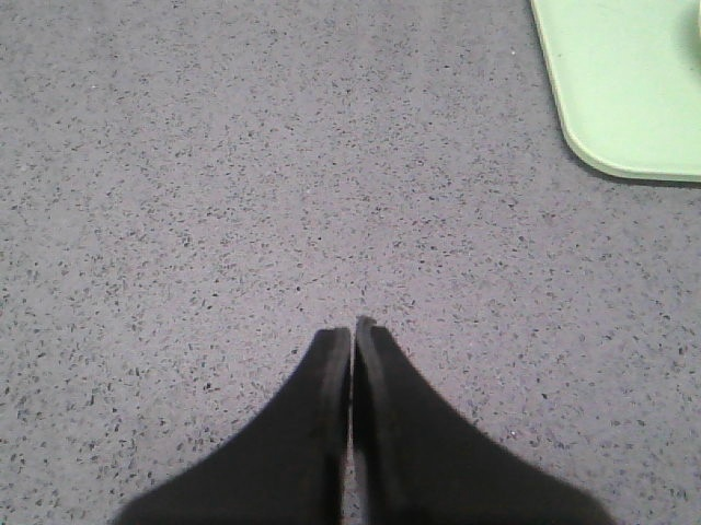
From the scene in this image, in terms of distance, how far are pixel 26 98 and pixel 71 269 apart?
0.453 ft

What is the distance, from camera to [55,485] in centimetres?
21.3

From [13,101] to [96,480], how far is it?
243mm

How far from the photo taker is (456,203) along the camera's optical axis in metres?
0.30

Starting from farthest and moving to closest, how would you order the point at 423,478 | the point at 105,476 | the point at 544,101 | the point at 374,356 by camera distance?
the point at 544,101 → the point at 105,476 → the point at 374,356 → the point at 423,478

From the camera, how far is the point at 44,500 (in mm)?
210

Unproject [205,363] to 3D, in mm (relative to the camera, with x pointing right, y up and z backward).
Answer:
(-66, -57, -243)

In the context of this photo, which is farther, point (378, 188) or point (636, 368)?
point (378, 188)

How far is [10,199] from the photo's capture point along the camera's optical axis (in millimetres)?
292

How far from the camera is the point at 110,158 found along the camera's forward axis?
311 millimetres

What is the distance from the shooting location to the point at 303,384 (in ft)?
0.30

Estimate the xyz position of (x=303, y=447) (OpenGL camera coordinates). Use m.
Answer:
(-0.006, -0.028, -0.071)

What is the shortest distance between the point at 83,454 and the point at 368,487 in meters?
0.18

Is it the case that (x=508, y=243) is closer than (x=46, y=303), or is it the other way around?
(x=46, y=303)

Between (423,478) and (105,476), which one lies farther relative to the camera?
(105,476)

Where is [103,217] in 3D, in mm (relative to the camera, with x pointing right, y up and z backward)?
(-132, 11, -287)

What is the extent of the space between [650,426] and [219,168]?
249 millimetres

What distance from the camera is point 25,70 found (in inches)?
13.83

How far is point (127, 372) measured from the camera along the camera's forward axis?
239 millimetres

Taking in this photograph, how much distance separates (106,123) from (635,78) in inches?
13.52

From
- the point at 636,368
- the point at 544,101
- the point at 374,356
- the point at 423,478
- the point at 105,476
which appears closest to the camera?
the point at 423,478

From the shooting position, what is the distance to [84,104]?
1.100ft

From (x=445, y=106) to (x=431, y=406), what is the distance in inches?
11.33
